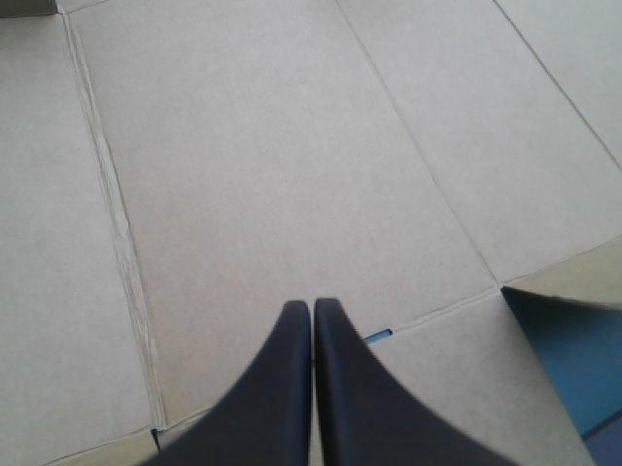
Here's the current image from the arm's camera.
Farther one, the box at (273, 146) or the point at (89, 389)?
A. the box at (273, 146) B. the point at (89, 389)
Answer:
A
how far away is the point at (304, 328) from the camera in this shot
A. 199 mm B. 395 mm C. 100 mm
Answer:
C
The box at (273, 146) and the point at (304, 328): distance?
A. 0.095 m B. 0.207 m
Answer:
B
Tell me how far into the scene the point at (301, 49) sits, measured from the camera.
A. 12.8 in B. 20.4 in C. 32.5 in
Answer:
A
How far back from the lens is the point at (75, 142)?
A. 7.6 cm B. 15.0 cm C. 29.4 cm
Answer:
C
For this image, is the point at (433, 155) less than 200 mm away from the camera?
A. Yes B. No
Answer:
B
